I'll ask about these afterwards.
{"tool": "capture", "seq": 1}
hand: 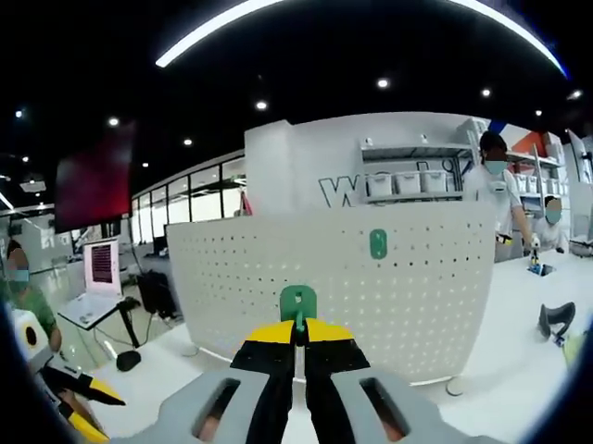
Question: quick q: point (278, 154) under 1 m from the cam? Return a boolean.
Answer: false

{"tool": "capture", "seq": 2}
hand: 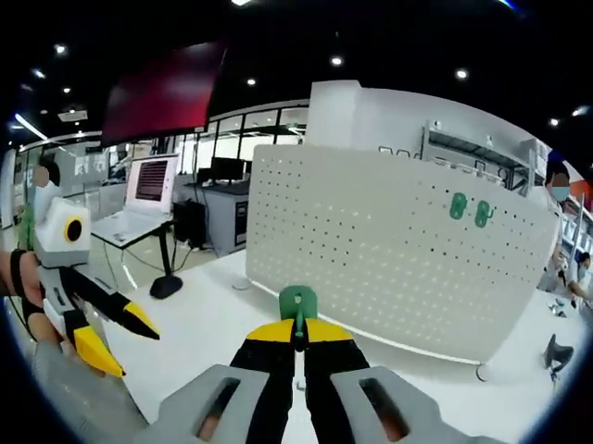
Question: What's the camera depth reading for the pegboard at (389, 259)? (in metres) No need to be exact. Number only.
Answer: 0.3

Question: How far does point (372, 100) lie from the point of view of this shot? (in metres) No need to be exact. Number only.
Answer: 2.3

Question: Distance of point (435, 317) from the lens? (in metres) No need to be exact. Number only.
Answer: 0.3

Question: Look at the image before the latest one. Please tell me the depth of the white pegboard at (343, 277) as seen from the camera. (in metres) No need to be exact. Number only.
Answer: 0.3

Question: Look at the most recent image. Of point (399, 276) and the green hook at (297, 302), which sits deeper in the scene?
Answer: point (399, 276)

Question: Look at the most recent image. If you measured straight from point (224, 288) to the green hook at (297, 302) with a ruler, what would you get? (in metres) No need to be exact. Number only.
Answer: 0.4

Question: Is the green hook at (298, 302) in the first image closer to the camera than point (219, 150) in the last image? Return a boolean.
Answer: true

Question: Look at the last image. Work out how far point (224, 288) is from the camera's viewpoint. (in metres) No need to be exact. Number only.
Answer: 0.5

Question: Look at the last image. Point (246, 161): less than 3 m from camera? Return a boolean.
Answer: false

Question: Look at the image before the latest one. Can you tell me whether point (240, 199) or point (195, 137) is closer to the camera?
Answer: point (240, 199)

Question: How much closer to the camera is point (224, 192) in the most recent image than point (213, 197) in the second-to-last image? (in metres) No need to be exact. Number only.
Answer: 1.7

